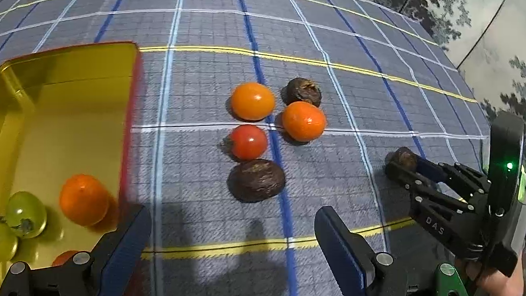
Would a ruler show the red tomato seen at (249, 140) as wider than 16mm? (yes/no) Yes
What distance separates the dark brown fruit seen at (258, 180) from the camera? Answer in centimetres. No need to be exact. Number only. 17
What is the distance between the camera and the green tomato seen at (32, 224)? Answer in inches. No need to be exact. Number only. 5
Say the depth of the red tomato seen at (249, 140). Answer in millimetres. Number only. 191
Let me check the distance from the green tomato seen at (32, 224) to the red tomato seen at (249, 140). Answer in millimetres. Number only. 181
